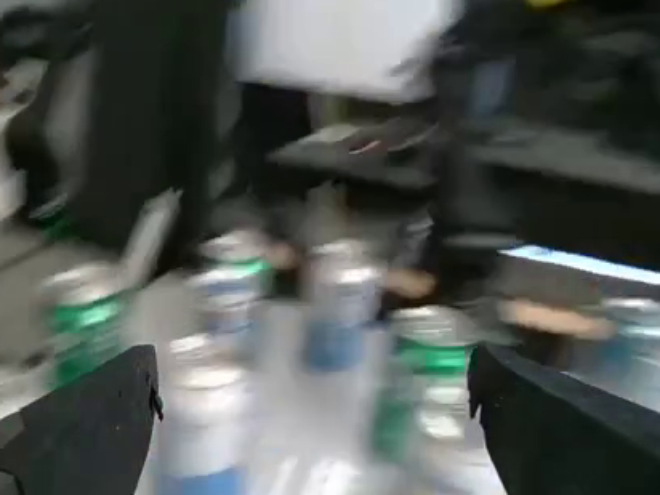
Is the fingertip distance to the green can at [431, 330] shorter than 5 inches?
no

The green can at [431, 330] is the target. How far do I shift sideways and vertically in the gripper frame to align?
right by 4.4 inches, down by 4.8 inches

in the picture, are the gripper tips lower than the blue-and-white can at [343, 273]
yes

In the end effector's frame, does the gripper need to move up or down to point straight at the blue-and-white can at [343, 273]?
down

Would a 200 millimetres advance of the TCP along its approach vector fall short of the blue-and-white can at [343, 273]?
yes

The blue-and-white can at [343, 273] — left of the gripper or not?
no

